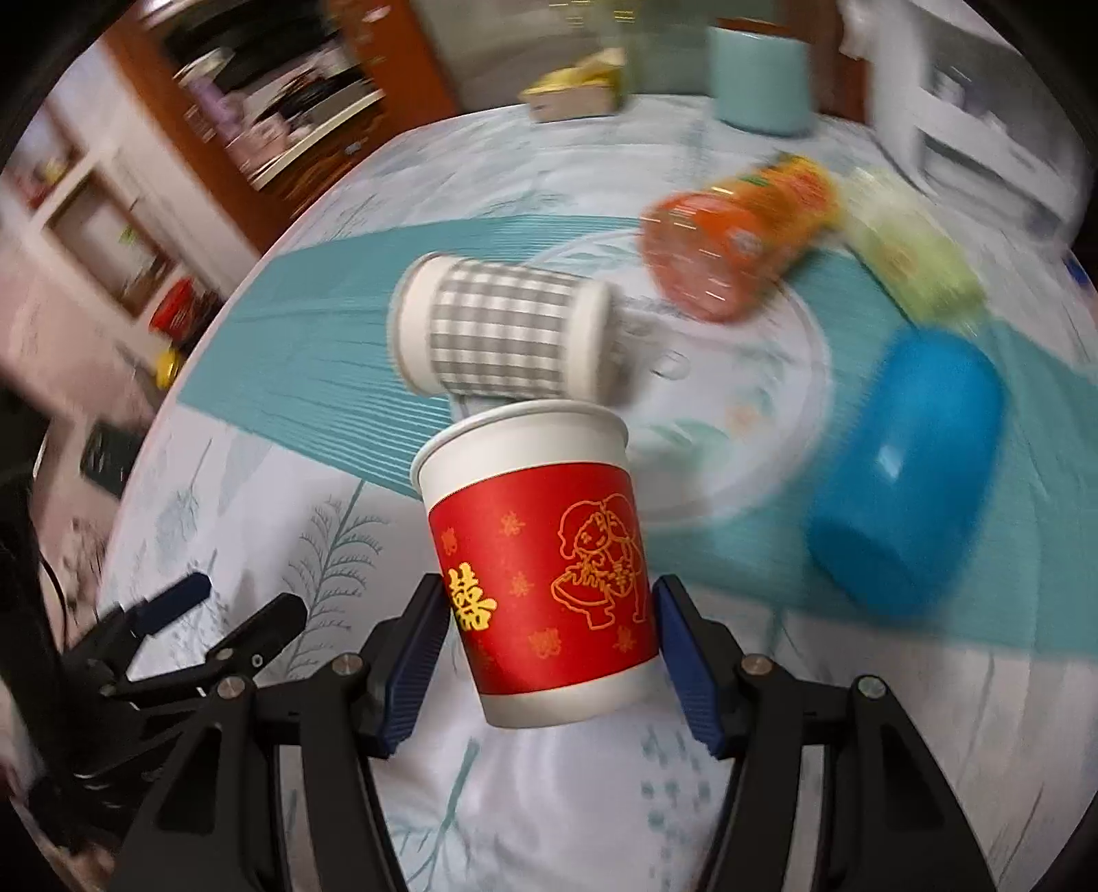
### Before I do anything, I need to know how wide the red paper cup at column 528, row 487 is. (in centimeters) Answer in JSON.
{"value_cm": 5.0}

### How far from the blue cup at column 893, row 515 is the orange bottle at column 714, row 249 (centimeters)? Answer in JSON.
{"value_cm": 12.7}

